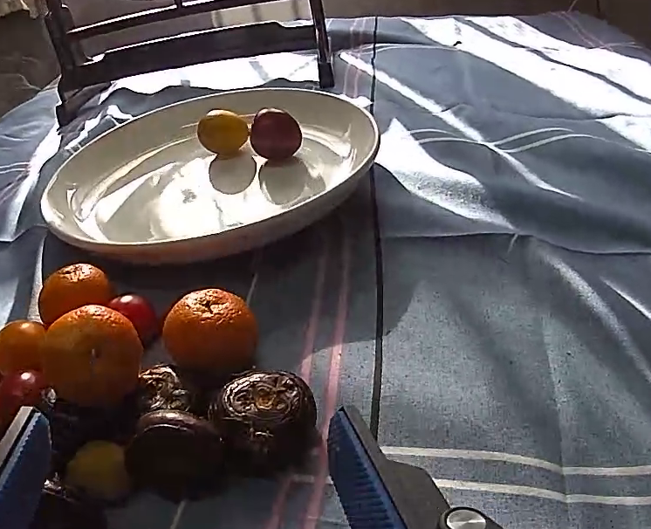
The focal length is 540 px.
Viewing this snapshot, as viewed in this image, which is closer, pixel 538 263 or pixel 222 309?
pixel 222 309

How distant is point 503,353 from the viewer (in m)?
0.242

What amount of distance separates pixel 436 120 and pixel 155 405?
366 mm

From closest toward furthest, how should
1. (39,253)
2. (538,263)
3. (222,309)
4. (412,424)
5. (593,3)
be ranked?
(412,424), (222,309), (538,263), (39,253), (593,3)

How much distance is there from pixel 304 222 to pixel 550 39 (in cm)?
58.0

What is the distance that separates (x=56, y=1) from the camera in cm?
59.4

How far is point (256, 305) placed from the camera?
0.290m

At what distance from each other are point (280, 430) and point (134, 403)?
0.065m

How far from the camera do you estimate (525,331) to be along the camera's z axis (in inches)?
9.92

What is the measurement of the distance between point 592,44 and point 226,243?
0.622m

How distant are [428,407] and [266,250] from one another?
0.156 meters

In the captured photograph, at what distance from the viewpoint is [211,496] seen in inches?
7.60

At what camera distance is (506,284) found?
28.1 centimetres

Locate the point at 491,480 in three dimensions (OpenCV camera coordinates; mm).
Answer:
(66, 79, 185)

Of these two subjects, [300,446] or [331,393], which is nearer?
[300,446]

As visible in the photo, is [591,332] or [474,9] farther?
[474,9]

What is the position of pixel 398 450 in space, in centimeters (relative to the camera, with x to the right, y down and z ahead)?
(3.1, 7.2, 20.2)

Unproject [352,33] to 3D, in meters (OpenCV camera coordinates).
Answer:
(0.052, -0.332, 0.735)

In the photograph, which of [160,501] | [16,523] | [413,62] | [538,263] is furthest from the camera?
[413,62]

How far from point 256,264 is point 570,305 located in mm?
183

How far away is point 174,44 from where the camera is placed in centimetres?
63.8

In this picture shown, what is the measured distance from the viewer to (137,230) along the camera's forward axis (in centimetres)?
35.9

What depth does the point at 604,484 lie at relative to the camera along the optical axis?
0.179 m
